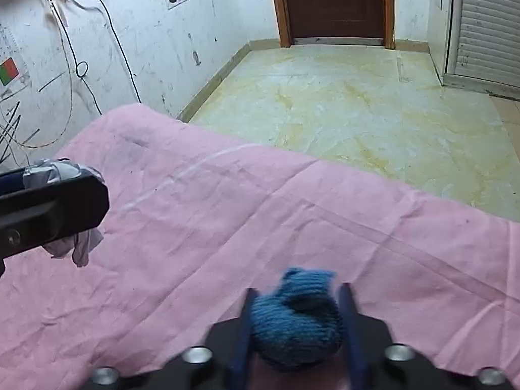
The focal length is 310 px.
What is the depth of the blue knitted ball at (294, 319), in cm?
10.7
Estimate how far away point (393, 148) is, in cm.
131.7
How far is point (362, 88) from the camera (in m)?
1.68
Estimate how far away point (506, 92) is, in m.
1.50
